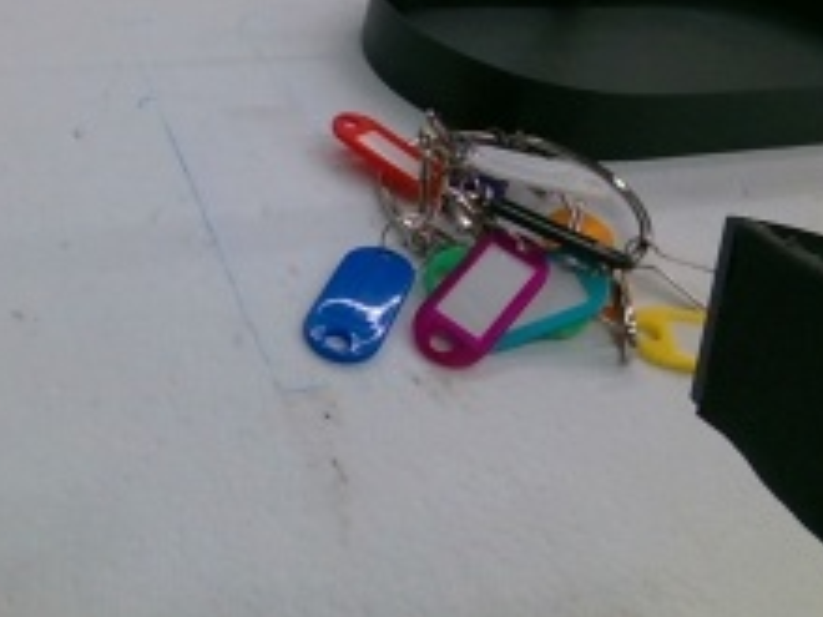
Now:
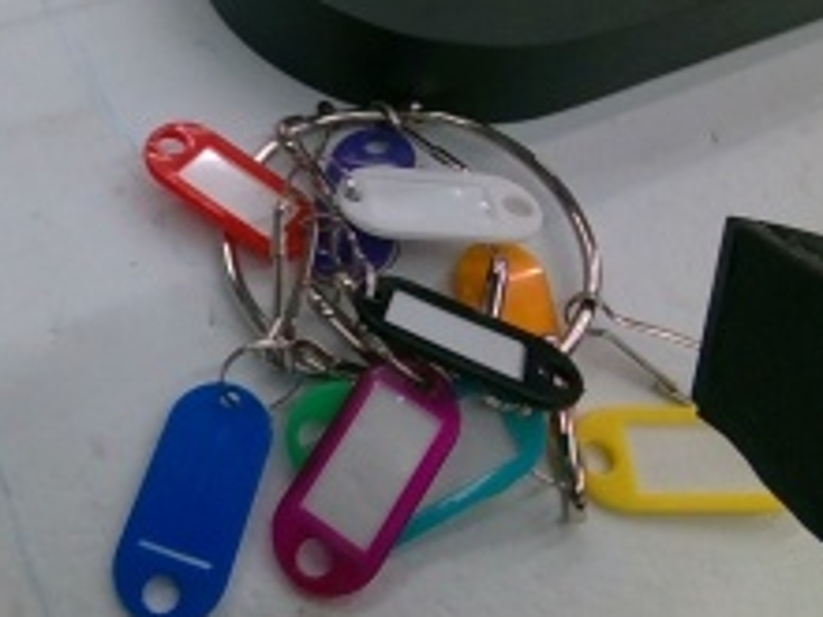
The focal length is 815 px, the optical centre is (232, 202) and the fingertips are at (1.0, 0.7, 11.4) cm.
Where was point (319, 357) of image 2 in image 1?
[447, 240]
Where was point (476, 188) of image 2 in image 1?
[564, 168]
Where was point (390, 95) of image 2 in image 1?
[502, 123]
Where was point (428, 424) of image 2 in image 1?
[525, 271]
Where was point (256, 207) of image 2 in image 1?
[406, 163]
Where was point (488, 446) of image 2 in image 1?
[566, 293]
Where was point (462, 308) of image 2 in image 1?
[552, 222]
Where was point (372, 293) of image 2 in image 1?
[488, 203]
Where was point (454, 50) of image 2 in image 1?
[551, 89]
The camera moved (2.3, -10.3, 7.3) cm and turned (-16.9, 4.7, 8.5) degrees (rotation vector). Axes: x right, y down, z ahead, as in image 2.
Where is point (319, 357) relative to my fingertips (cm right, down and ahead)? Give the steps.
Same point in image 1: (447, 240)
Lens distortion: small
Without the rotation = (447, 240) rotated by (16.9, -4.7, -8.5) degrees = (368, -31)
Parallax in y = -31 - 357 = -388 px
Pixels from centre = -31 - 202 = -233 px
Depth = (focal length * move down - pixels from centre * move ahead) / parallax = (815 * (-10.3) - (-233) * 7.3) / (-388) = (-8394.5 - (-1700.9)) / (-388) = -6693.6 / (-388) = 17.3 cm
Right of the camera = (x - centre x) * depth / focal length = (319 - 232) * 17.3 / 815 = 1.8 cm
Down from the camera = (y - centre y) * depth / focal length = (357 - 202) * 17.3 / 815 = 3.3 cm
From the fingertips = (right, down, depth) - fingertips = (1.8, 3.3, 17.3) - (1.0, 0.7, 11.4) = (0.8, 2.6, 5.9) cm
Between the fingers? no
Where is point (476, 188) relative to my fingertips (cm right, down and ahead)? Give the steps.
Same point in image 1: (564, 168)
Lens distortion: small
Without the rotation = (564, 168) rotated by (16.9, -4.7, -8.5) degrees = (480, -125)
Parallax in y = -125 - 188 = -313 px
Pixels from centre = -125 - 202 = -327 px
Depth = (focal length * move down - pixels from centre * move ahead) / parallax = (815 * (-10.3) - (-327) * 7.3) / (-313) = (-8394.5 - (-2387.1)) / (-313) = -6007.4 / (-313) = 19.2 cm
Right of the camera = (x - centre x) * depth / focal length = (476 - 232) * 19.2 / 815 = 5.7 cm
Down from the camera = (y - centre y) * depth / focal length = (188 - 202) * 19.2 / 815 = -0.3 cm
From the fingertips = (right, down, depth) - fingertips = (5.7, -0.3, 19.2) - (1.0, 0.7, 11.4) = (4.7, -1.0, 7.8) cm
Between the fingers? no
